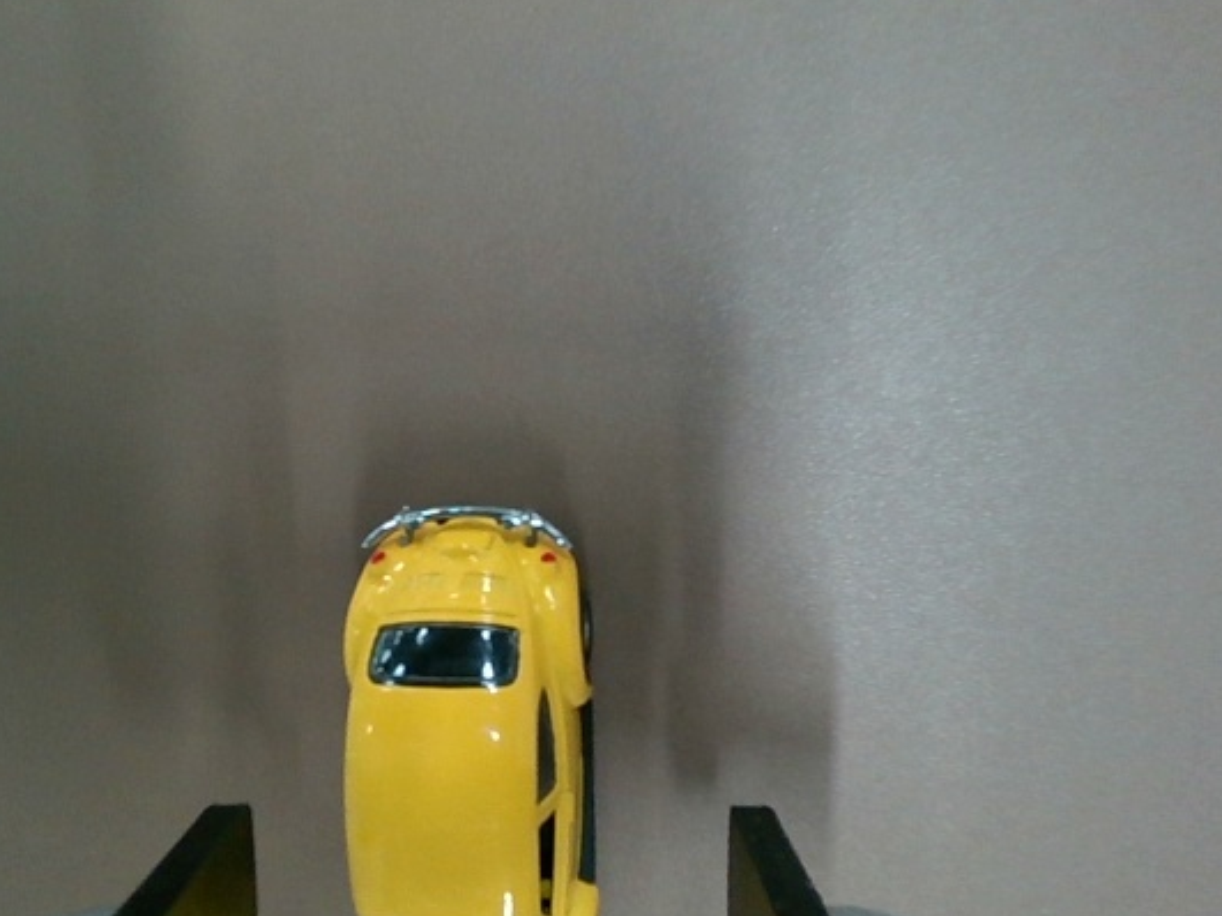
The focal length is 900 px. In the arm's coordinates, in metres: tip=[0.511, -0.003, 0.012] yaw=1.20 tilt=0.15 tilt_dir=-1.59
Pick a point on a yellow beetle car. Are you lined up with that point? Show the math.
Yellow beetle car: pixel (472, 845)
Spot straight below the gripper: (492, 830)
Gap right in the image ≈ 0.000 m
Gap up in the image ≈ 0.005 m
Image right, in the arm's axes = (cos(yaw), sin(yaw)) = (cos(1.20), sin(1.20)) = (0.362, 0.932)
Image up, in the arm's axes = (-sin(yaw), cos(yaw)) = (-0.932, 0.362)
Move = gap right × image right + gap up × image up = 0.000 × (0.362, 0.932) + 0.005 × (-0.932, 0.362) = (-0.005, 0.002) m
Goal = tip + move = (0.511, -0.003) + (-0.005, 0.002) = (0.506, -0.001) m
Length of the move = √((-0.005)² + 0.002²) = 0.005 m
Lined up (within 0.02 m)? 0.005 < 0.02, so yes
